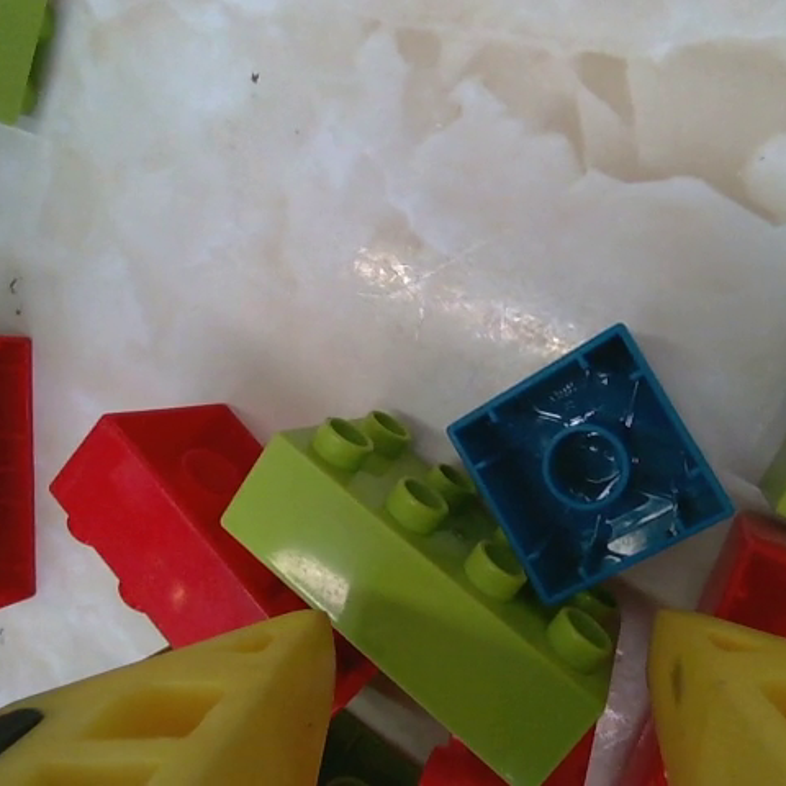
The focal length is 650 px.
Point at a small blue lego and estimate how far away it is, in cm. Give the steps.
Location: (590, 470)
Edge pixels: (532, 376), (641, 559)
Size in the image = √((641 - 532)² + (559 - 376)²) = 213 px
Real size ≈ 3.2 cm
Depth = focal length · real size / size in the image = 650 · 3.2 / 213 = 9.8 cm
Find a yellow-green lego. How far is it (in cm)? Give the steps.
Location: (382, 536)
Edge pixels: (272, 439), (594, 723)
Size in the image = √((594 - 272)² + (723 - 439)²) = 429 px
Real size ≈ 6.3 cm
Depth = focal length · real size / size in the image = 650 · 6.3 / 429 = 9.5 cm
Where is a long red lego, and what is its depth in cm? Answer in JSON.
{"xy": [0, 459], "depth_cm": 14.8}
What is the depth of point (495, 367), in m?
0.122
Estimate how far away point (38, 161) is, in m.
0.150
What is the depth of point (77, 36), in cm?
14.5
